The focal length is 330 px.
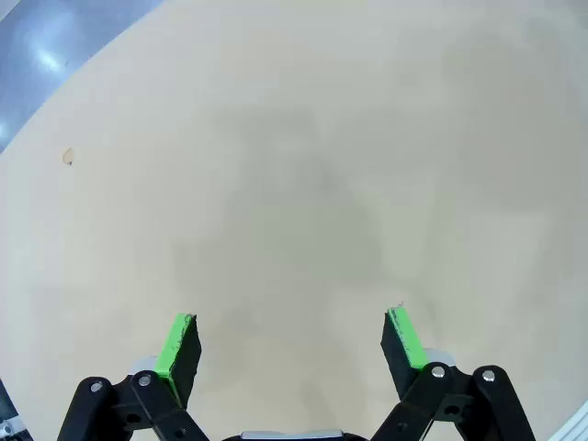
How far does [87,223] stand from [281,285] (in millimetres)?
184

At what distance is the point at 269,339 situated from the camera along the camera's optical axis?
23.6 cm

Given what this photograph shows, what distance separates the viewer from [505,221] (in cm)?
22.8

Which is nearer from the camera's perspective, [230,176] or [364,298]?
[364,298]

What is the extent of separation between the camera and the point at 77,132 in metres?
0.275

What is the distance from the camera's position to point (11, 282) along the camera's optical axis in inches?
10.44

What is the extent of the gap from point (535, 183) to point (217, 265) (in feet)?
0.892

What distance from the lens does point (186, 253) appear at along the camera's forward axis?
0.249m

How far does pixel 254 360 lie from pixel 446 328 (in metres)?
0.147

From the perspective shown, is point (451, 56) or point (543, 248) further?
point (451, 56)

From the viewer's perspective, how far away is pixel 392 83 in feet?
0.822

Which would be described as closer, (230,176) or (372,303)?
(372,303)

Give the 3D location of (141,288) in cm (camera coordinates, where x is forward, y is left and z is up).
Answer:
(24.9, 12.2, -5.1)

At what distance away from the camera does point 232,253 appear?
0.806ft

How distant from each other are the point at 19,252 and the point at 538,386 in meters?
0.519

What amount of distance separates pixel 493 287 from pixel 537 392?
0.115 meters

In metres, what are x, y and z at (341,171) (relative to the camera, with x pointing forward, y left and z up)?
(0.246, -0.037, 0.040)

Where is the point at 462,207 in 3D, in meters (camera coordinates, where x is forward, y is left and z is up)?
(0.233, -0.131, 0.014)

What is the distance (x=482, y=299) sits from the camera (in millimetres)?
223

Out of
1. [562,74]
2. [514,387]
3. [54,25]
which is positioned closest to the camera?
[514,387]

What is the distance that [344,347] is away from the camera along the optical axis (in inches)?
9.05

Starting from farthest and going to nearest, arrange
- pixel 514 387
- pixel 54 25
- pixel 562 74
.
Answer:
1. pixel 54 25
2. pixel 562 74
3. pixel 514 387

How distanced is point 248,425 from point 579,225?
0.333 m
